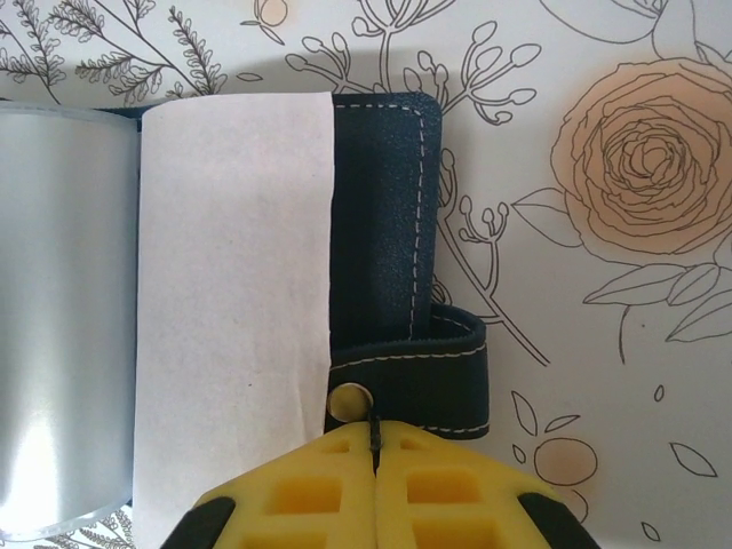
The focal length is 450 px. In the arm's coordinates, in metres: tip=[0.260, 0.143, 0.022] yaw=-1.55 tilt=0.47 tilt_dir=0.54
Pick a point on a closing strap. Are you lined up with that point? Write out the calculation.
Closing strap: at (422, 355)
Spot straight below the gripper: (386, 425)
Error right in the picture ~ 0.011 m
Error up in the picture ~ 0.021 m
Picture right, in the arm's axes = (cos(yaw), sin(yaw)) = (cos(-1.55), sin(-1.55)) = (0.021, -1.000)
Picture up, in the arm's axes = (-sin(yaw), cos(yaw)) = (1.000, 0.021)
Move = error right * picture right + error up * picture up = 0.011 * (0.021, -1.000) + 0.021 * (1.000, 0.021) = (0.021, -0.011) m
Target = tip + move = (0.260, 0.143) + (0.021, -0.011) = (0.281, 0.132) m
Distance to move = sqrt(0.021**2 + (-0.011)**2) = 0.024 m
Lined up (within 0.02 m)? 0.024 >= 0.02, so no
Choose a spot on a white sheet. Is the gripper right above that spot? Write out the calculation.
White sheet: at (229, 287)
Spot straight below the gripper: (386, 425)
Error right in the picture ~ -0.024 m
Error up in the picture ~ 0.035 m
Picture right, in the arm's axes = (cos(yaw), sin(yaw)) = (cos(-1.55), sin(-1.55)) = (0.021, -1.000)
Picture up, in the arm's axes = (-sin(yaw), cos(yaw)) = (1.000, 0.021)
Move = error right * picture right + error up * picture up = -0.024 * (0.021, -1.000) + 0.035 * (1.000, 0.021) = (0.034, 0.025) m
Target = tip + move = (0.260, 0.143) + (0.034, 0.025) = (0.294, 0.168) m
Distance to move = sqrt(0.034**2 + 0.025**2) = 0.042 m
Lined up (within 0.02 m)? 0.042 >= 0.02, so no
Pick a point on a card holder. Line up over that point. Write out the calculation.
Card holder: at (384, 206)
Spot straight below the gripper: (386, 425)
Error right in the picture ~ 0.004 m
Error up in the picture ~ 0.049 m
Picture right, in the arm's axes = (cos(yaw), sin(yaw)) = (cos(-1.55), sin(-1.55)) = (0.021, -1.000)
Picture up, in the arm's axes = (-sin(yaw), cos(yaw)) = (1.000, 0.021)
Move = error right * picture right + error up * picture up = 0.004 * (0.021, -1.000) + 0.049 * (1.000, 0.021) = (0.049, -0.003) m
Target = tip + move = (0.260, 0.143) + (0.049, -0.003) = (0.309, 0.140) m
Distance to move = sqrt(0.049**2 + (-0.003)**2) = 0.049 m
Lined up before the move (within 0.02 m)? 0.049 >= 0.02, so no
